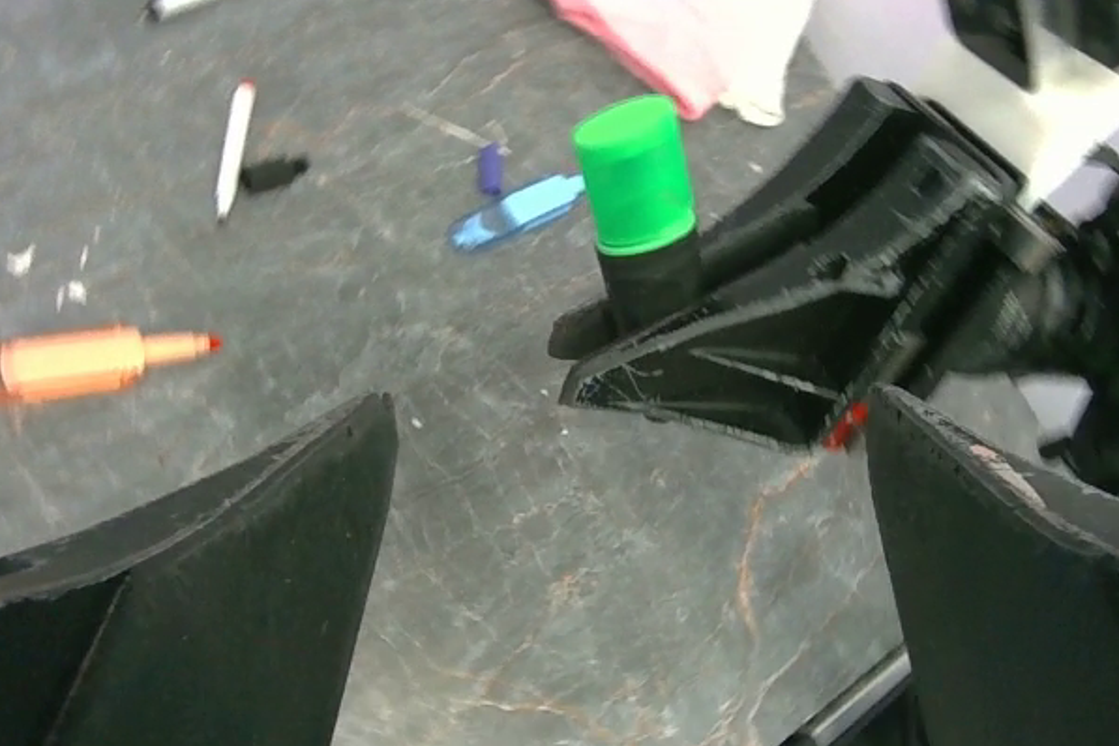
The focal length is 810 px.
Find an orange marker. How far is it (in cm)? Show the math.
Position in the image: (34, 370)
Endpoints: (41, 335), (49, 400)
Size in the image = sqrt((49 - 41)^2 + (400 - 335)^2) = 65 px
Physical size ≈ 2.7 cm
Depth = focal length * physical size / size in the image = 810 * 2.7 / 65 = 33.6 cm
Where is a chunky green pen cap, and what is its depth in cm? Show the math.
Position in the image: (630, 135)
Endpoints: (619, 103), (652, 249)
Size in the image = sqrt((652 - 619)^2 + (249 - 103)^2) = 150 px
Physical size ≈ 3.7 cm
Depth = focal length * physical size / size in the image = 810 * 3.7 / 150 = 20.0 cm
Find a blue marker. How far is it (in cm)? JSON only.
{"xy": [531, 207], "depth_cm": 47.8}
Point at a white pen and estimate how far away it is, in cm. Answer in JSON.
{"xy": [244, 94], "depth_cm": 42.5}
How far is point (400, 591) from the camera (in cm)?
36.3
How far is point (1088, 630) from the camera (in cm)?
7.5
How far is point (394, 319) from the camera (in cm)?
42.0
